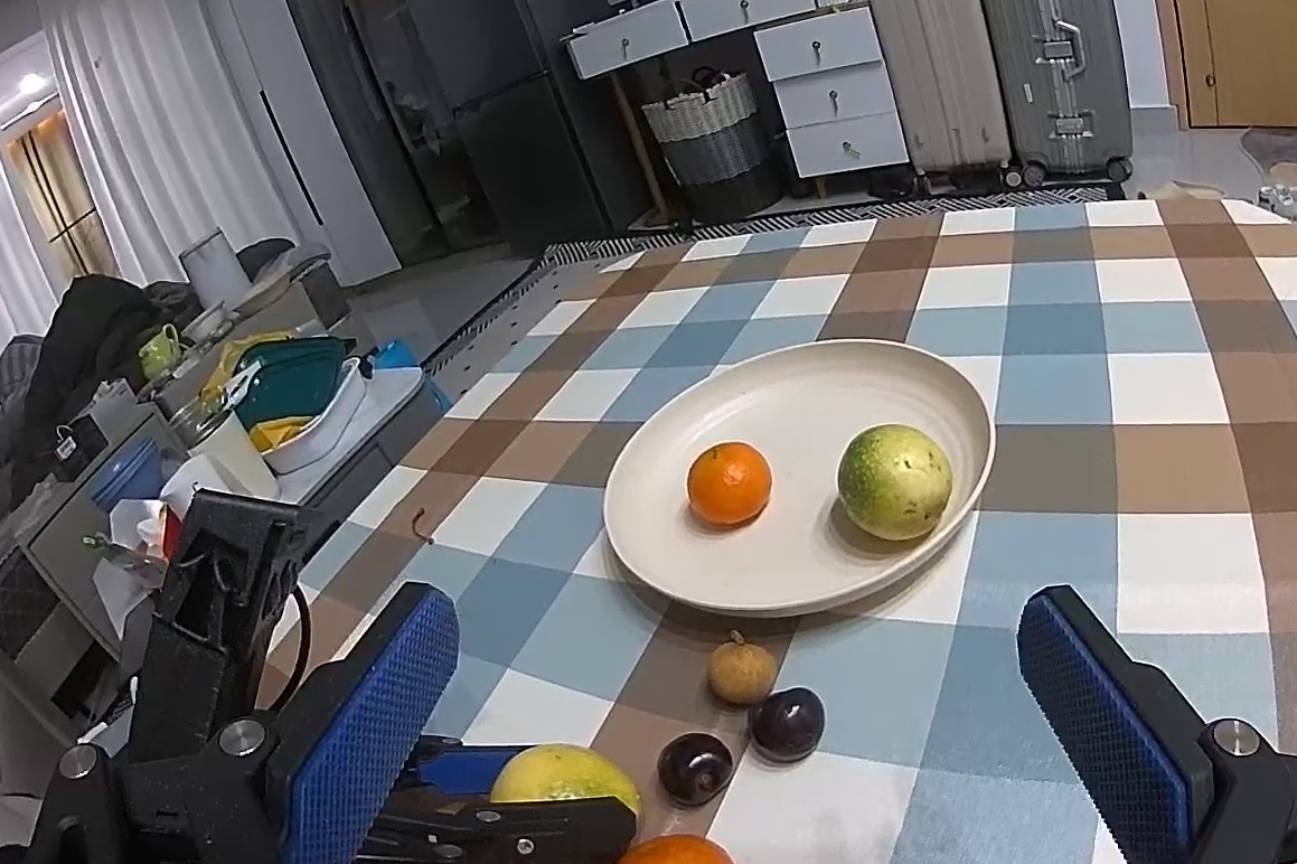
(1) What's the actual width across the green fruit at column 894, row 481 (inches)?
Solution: Best guess: 2 inches.
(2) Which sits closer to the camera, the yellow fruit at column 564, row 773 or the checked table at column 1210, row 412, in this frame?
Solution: The yellow fruit sits closer.
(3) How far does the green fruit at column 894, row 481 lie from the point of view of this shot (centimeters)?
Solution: 29 centimeters or so.
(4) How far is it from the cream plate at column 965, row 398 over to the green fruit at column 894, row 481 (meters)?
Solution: Roughly 0.09 meters.
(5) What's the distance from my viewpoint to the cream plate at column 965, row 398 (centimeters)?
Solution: It's about 35 centimeters away.
